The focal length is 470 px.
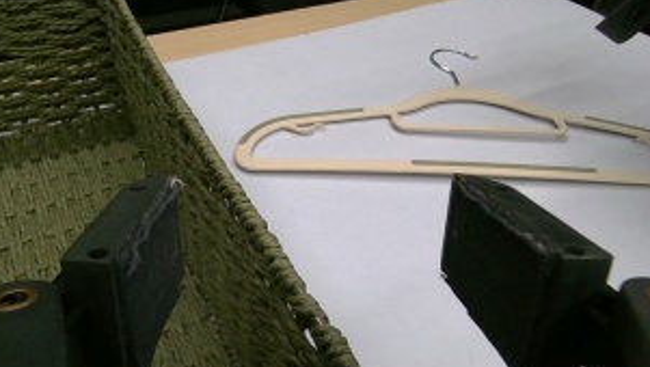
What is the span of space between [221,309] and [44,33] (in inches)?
9.21

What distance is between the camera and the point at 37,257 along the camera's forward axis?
0.878ft

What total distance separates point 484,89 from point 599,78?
0.14 m

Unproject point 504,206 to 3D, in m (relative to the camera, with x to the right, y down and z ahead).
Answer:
(0.034, 0.005, 0.093)

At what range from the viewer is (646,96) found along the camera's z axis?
1.672 ft

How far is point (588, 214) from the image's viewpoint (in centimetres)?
36.5

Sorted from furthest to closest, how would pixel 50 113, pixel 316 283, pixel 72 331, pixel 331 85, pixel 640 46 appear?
pixel 640 46
pixel 331 85
pixel 50 113
pixel 316 283
pixel 72 331

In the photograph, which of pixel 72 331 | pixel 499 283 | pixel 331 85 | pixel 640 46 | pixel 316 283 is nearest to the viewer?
pixel 72 331

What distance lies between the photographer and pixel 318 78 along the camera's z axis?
462 mm

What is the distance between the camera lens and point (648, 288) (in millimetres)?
74

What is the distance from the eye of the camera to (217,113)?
40.2 centimetres

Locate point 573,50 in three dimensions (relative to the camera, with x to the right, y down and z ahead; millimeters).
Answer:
(284, -152, 572)

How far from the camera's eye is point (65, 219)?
0.29 metres

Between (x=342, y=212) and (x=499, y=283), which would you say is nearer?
(x=499, y=283)

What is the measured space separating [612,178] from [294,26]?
1.211 ft

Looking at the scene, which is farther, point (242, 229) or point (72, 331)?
point (242, 229)

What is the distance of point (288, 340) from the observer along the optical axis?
155 millimetres

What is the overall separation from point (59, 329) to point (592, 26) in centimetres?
71.6

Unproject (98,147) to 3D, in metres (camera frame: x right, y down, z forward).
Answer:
(-0.173, -0.027, 0.346)

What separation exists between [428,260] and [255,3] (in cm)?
103.3

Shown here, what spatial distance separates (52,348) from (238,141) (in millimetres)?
328

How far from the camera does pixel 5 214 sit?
288 millimetres
